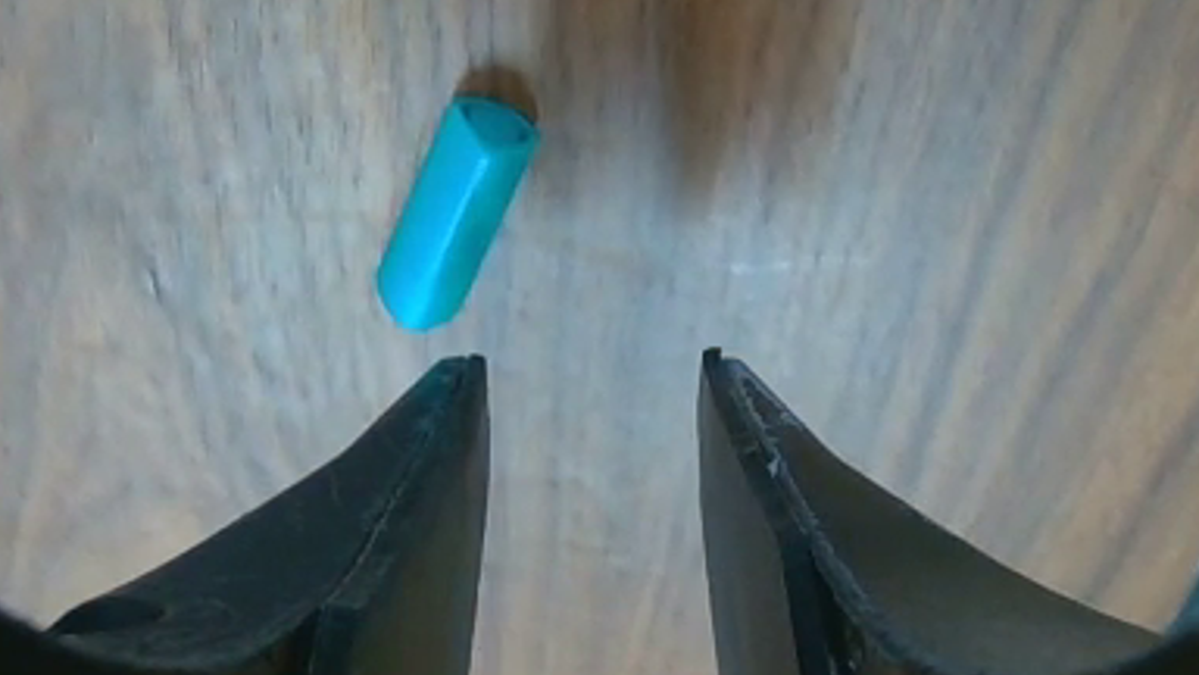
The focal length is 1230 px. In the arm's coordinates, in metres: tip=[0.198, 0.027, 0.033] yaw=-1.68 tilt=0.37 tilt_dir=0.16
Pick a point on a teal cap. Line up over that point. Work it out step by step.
Teal cap: pixel (485, 145)
Spot straight below the gripper: (612, 278)
Error right in the picture ≈ -0.015 m
Error up in the picture ≈ 0.026 m
Picture right, in the arm's axes = (cos(yaw), sin(yaw)) = (cos(-1.68), sin(-1.68)) = (-0.109, -0.994)
Picture up, in the arm's axes = (-sin(yaw), cos(yaw)) = (0.994, -0.109)
Move = error right × picture right + error up × picture up = -0.015 × (-0.109, -0.994) + 0.026 × (0.994, -0.109) = (0.027, 0.012) m
Target = tip + move = (0.198, 0.027) + (0.027, 0.012) = (0.225, 0.039) m
Distance to move = √(0.027² + 0.012²) = 0.030 m
Lined up to begin with (within 0.02 m)? 0.030 ≥ 0.02, so no
